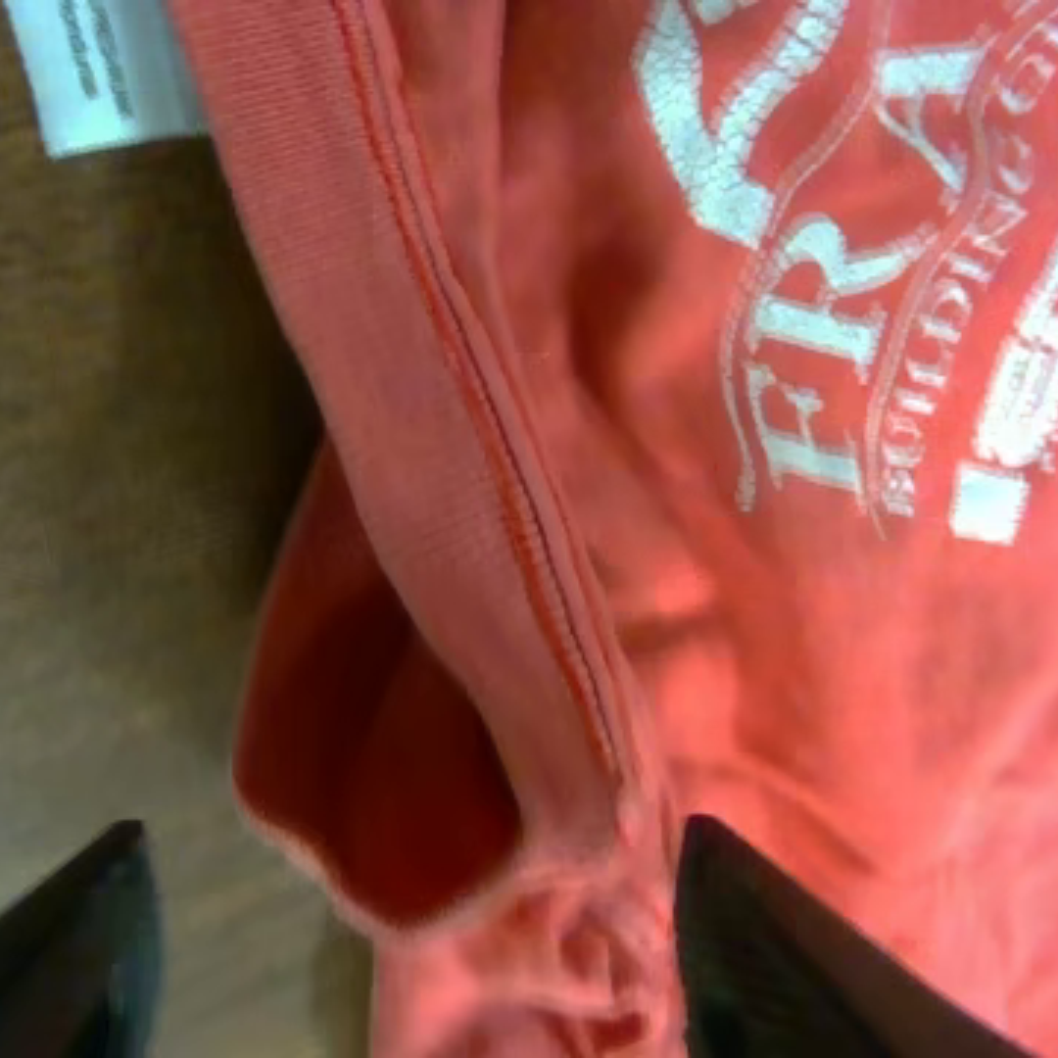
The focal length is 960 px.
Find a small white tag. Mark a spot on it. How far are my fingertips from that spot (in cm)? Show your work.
Where the fingertips would meet: pixel (414, 868), depth ≈ 9.5 cm
Small white tag: pixel (110, 74), depth ≈ 9.6 cm
Ahead = object depth − fingertip depth = 9.6 − 9.5 = 0.1 cm
Right of the fingertips ≈ -3.1 cm
Down from the fingertips ≈ -8.0 cm
Straight-line distance = √(ahead² + right² + down²) = √(0.1² + (-3.1)² + (-8.0)²) = 8.6 cm
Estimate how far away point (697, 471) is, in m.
0.13
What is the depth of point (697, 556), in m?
0.13
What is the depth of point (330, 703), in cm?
11.3
